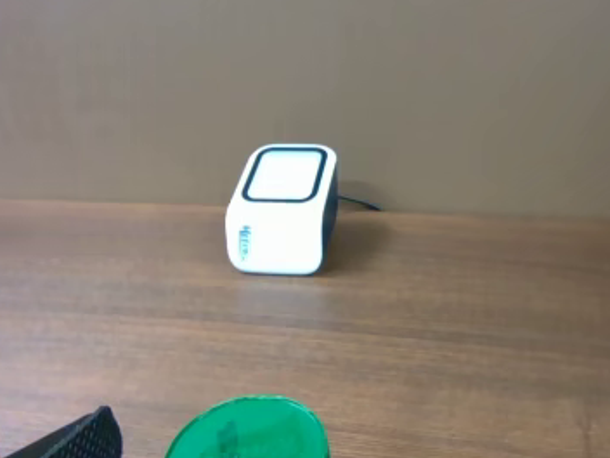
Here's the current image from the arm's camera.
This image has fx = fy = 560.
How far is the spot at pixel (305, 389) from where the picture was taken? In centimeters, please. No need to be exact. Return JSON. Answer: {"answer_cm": 38}
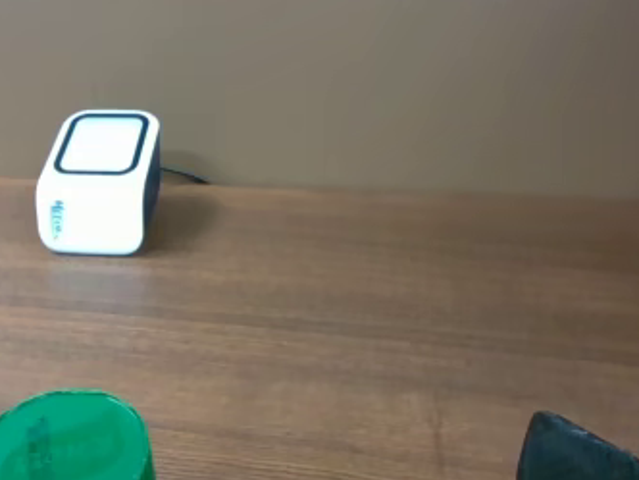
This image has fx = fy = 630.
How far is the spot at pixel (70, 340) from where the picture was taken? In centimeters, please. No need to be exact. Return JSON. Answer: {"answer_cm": 40}
